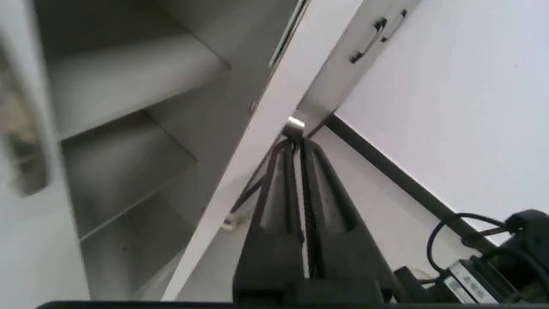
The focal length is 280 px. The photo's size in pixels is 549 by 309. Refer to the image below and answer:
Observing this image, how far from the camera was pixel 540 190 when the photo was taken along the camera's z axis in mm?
936
